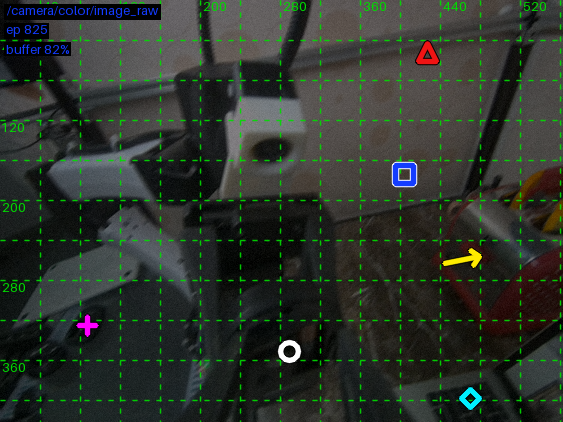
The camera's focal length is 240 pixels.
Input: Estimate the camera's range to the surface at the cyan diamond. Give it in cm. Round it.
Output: 35
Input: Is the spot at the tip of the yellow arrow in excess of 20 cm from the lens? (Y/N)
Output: Y.
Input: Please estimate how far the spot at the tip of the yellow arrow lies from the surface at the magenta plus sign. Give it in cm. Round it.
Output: 82
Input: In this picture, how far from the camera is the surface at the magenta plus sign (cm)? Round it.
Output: 57
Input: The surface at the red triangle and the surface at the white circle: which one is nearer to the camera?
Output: surface at the white circle
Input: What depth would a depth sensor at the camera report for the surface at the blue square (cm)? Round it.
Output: 72
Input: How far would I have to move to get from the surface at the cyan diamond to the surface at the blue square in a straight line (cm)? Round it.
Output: 53
